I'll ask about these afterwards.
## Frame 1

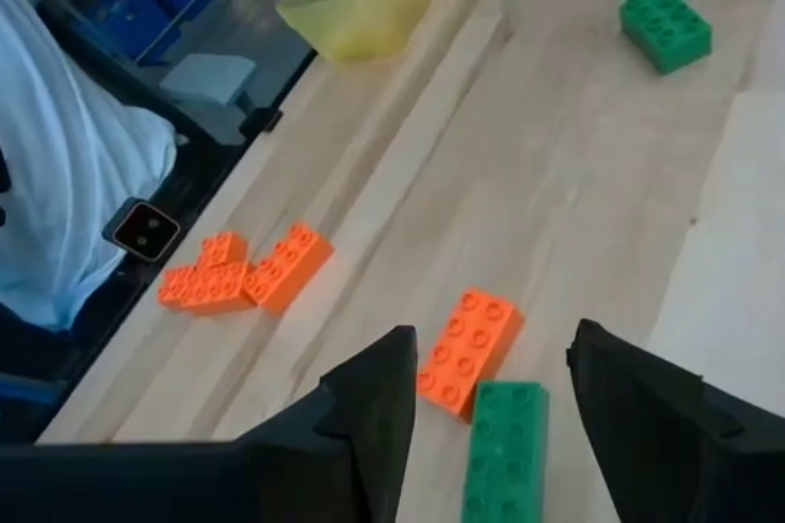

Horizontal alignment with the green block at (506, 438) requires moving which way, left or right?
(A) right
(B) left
(A)
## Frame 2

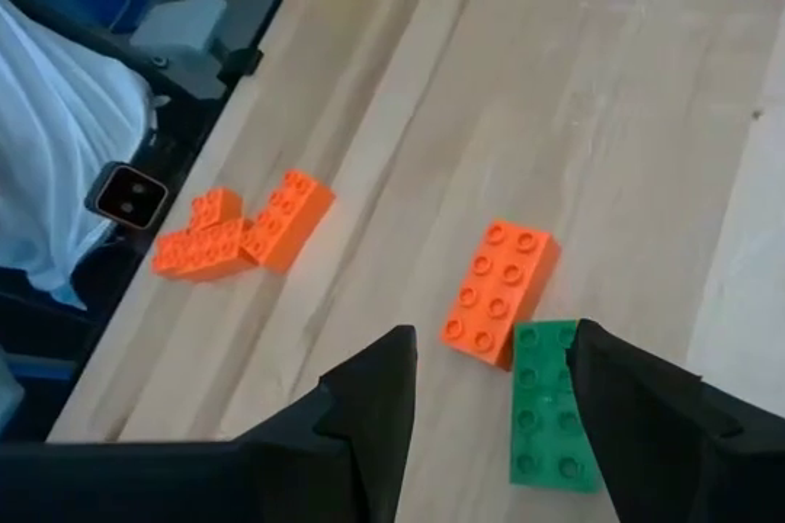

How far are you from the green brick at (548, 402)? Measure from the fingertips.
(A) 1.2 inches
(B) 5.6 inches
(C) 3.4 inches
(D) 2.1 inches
(C)
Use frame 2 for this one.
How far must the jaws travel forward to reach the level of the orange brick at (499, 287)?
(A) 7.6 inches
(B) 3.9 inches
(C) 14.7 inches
(B)
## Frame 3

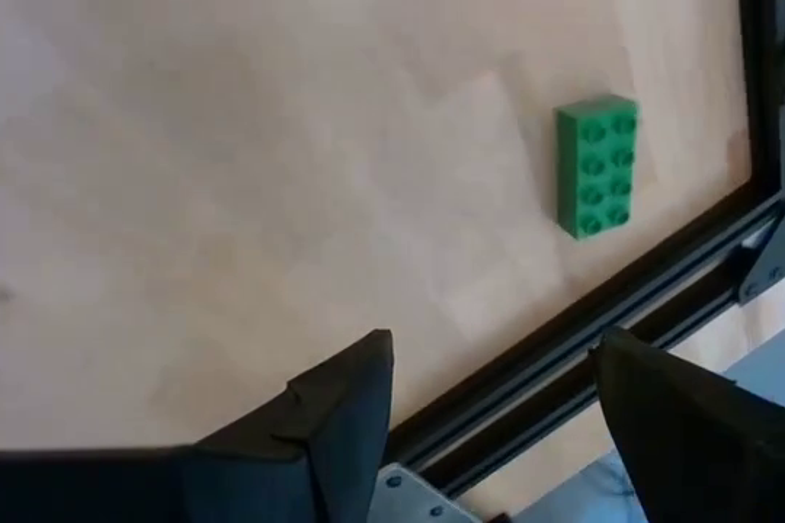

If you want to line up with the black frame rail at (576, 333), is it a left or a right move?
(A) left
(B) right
(B)
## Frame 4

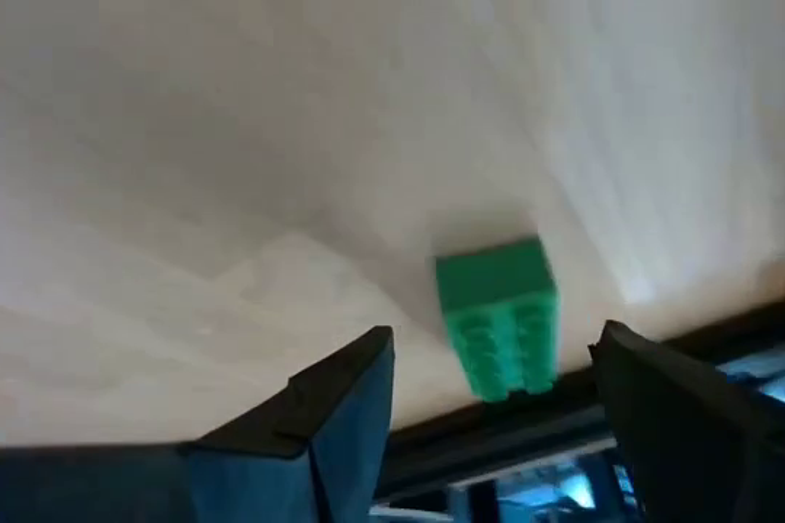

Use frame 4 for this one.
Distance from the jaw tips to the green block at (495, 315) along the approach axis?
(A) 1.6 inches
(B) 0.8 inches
(B)
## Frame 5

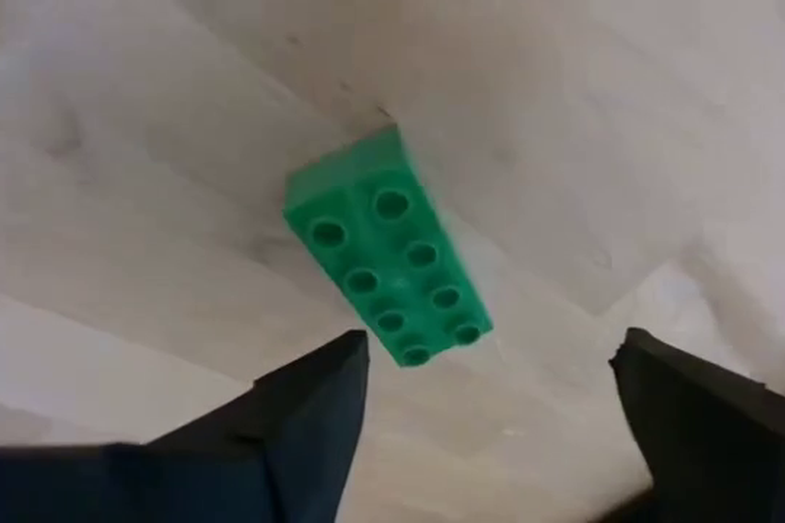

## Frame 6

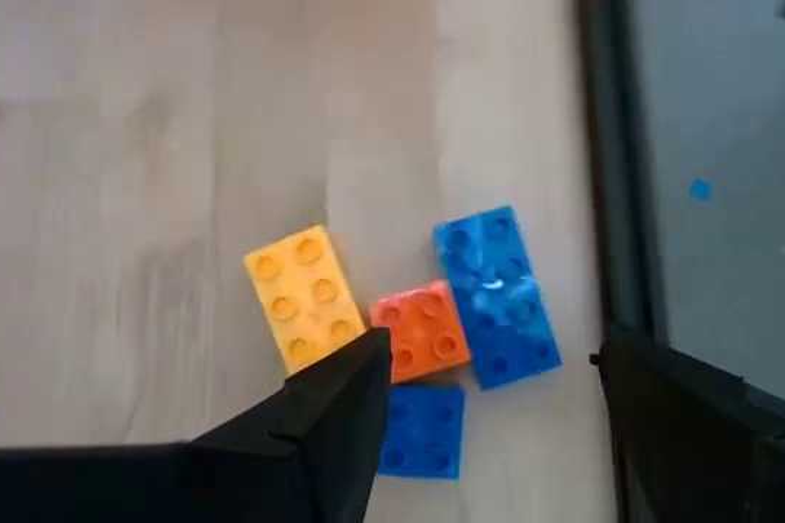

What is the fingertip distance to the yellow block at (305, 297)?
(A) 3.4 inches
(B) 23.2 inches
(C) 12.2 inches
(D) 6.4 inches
(A)
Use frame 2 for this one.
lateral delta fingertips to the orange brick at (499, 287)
0.5 inches right.
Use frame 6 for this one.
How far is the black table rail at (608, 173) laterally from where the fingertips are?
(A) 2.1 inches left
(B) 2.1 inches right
(B)
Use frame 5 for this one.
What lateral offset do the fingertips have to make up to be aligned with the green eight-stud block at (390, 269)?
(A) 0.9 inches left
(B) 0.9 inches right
(A)
